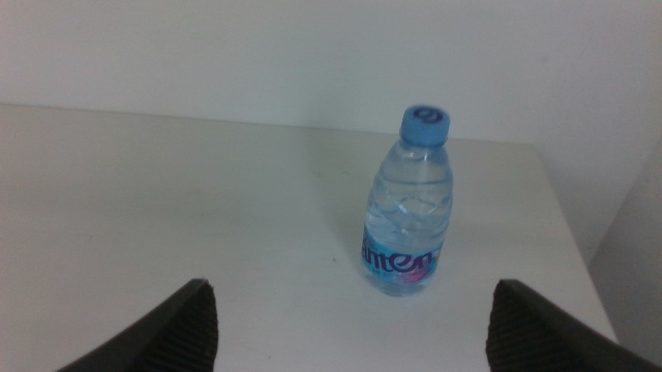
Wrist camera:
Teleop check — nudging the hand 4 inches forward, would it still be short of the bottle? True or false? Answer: True.
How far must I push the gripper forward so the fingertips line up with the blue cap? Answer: 7.5 inches.
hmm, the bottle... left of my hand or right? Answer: Right.
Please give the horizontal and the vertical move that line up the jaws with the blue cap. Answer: Right 2.1 inches, up 0.3 inches.
